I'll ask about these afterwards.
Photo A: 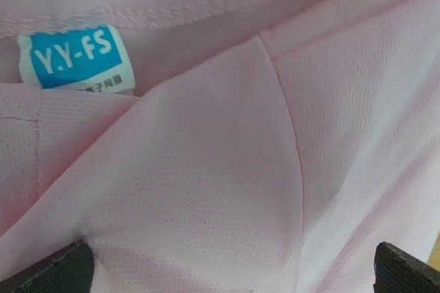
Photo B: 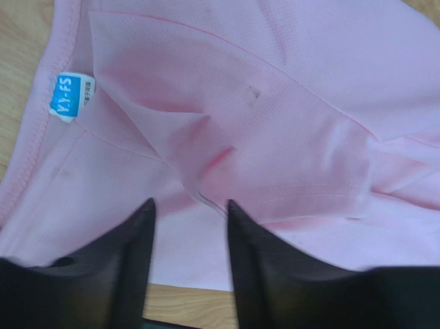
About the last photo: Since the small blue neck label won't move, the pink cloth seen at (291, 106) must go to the left in the image to meet it.
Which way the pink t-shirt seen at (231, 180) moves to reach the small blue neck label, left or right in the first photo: left.
